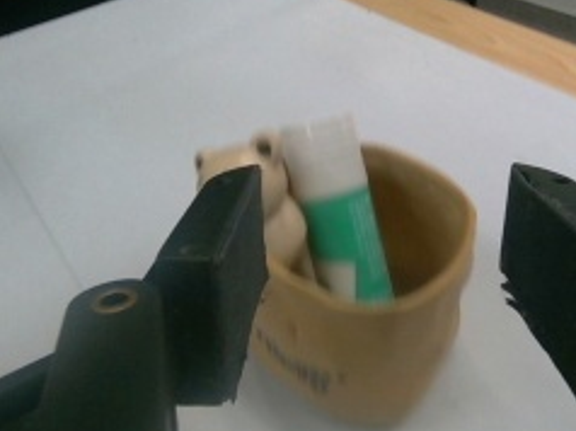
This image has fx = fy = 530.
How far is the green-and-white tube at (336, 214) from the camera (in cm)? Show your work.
Physical span ≈ 2.1 cm
Opposite edges: (309, 221), (370, 207)
Span in the image = sqrt((370 - 309)^2 + (221 - 207)^2) = 63 px
Distance = focal length * physical span / span in the image = 530 * 2.1 / 63 = 17.7 cm
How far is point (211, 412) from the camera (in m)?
0.196
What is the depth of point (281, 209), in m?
0.160
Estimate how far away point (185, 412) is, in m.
0.197
